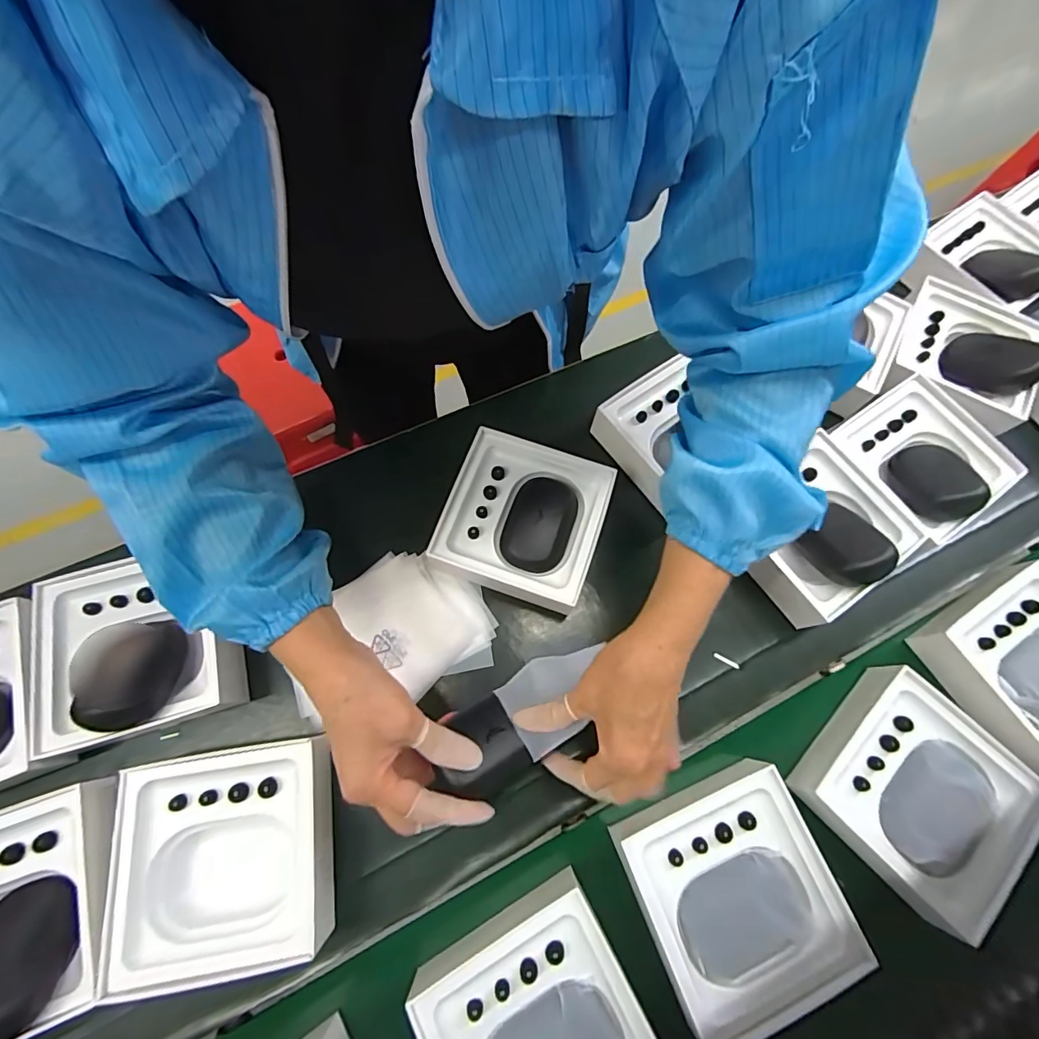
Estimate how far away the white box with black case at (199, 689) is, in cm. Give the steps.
Edge pixels: (29, 665), (246, 665)
True span ≈ 17.7 cm
Span in the image = 246 - 29 = 217 px
Focal length ≈ 490 px
Depth = focal length * true span / span in the image = 490 * 17.7 / 217 = 40.0 cm
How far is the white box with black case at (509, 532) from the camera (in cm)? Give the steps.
Edge pixels: (448, 496), (597, 546)
True span ≈ 14.5 cm
Span in the image = sqrt((597 - 448)^2 + (546 - 496)^2) = 157 px
Depth = focal length * true span / span in the image = 490 * 14.5 / 157 = 45.3 cm
